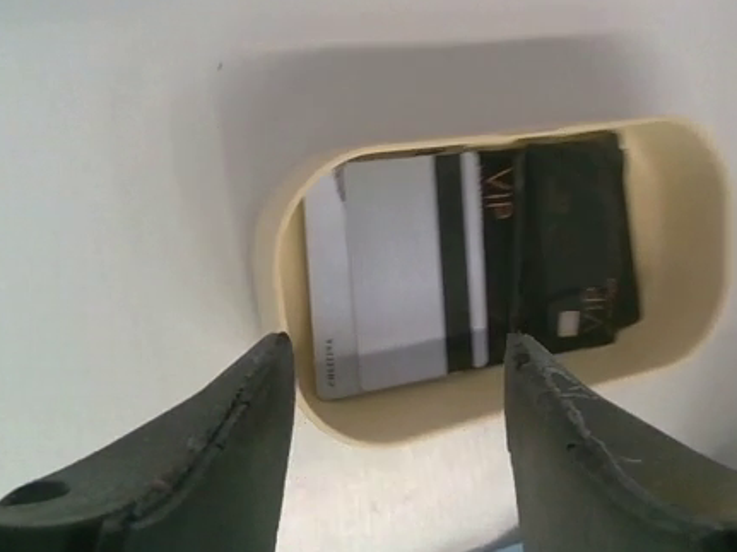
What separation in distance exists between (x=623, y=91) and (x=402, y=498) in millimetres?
196

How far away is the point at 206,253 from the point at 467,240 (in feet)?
0.32

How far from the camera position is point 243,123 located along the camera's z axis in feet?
0.84

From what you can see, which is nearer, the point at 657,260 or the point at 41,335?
the point at 41,335

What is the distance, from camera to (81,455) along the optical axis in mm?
255

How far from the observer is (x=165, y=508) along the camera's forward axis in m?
0.07

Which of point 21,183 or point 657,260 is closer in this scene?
point 21,183

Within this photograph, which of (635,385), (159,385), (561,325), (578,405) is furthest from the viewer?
(635,385)

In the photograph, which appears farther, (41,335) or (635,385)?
(635,385)

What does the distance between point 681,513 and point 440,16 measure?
24.6 cm

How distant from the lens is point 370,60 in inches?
10.52

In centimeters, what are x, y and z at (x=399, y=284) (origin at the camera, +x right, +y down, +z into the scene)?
(1.2, 0.3, 27.6)

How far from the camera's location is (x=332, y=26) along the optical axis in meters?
0.26

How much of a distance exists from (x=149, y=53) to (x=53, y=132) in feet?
0.13

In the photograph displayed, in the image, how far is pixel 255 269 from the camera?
0.871ft

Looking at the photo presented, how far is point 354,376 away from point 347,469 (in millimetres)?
42

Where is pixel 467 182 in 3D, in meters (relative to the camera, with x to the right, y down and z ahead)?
(0.038, -0.036, 0.279)

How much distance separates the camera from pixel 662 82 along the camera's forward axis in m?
0.32

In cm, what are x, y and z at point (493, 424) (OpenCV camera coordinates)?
(5.4, 6.4, 31.5)

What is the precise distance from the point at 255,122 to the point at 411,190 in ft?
0.20

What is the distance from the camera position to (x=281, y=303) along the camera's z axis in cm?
25.3

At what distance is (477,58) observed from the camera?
0.927ft

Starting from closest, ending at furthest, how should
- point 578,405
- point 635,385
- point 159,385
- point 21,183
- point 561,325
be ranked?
point 578,405 < point 21,183 < point 159,385 < point 561,325 < point 635,385
